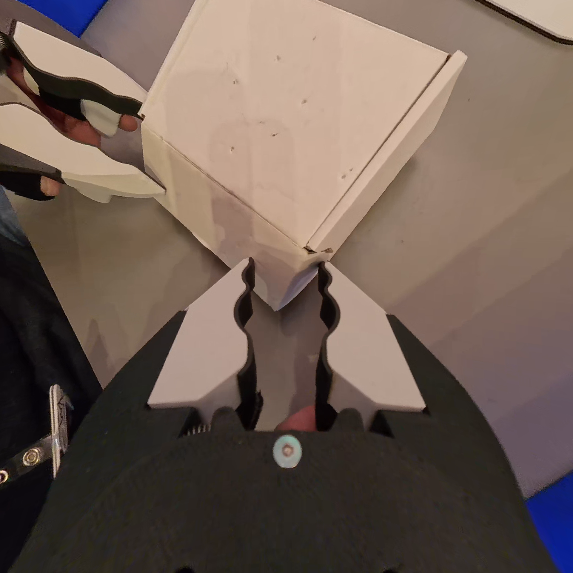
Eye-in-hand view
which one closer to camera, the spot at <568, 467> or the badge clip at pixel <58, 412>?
The spot at <568, 467>.
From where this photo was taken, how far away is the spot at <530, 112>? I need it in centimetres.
Estimated at 15.4 centimetres.
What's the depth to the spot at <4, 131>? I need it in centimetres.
Estimated at 13.1 centimetres.
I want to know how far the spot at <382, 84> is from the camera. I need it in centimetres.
Roughly 11.3 centimetres.
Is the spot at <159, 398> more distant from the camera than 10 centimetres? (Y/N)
N
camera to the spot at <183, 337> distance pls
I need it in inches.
Roughly 3.2 inches.
